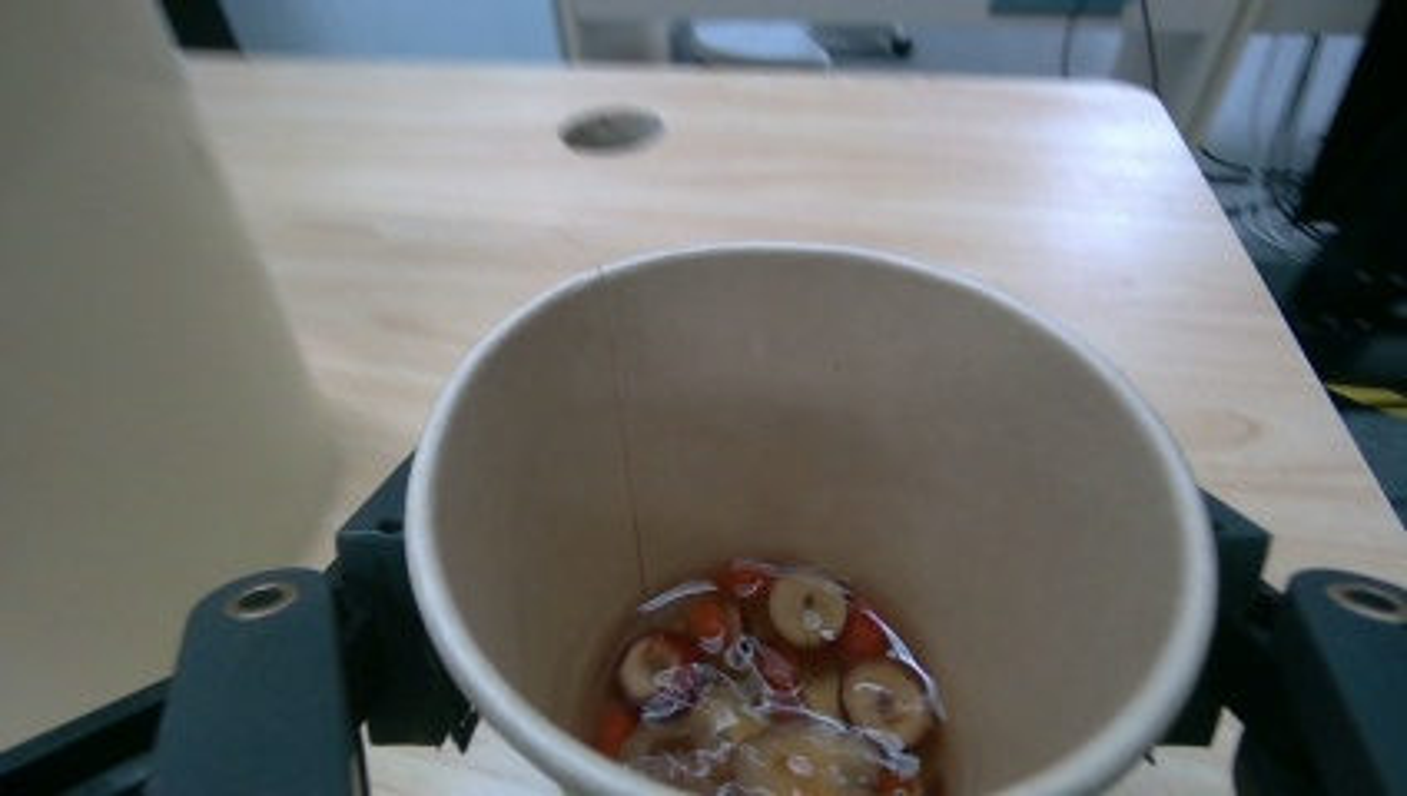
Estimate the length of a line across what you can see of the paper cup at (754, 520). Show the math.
Real span ≈ 7.3 cm
Opposite edges: (406, 520), (1206, 520)
Span in pixels = 1206 - 406 = 800 px
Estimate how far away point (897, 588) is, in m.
0.12
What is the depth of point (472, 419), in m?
0.08
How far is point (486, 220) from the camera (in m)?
0.29
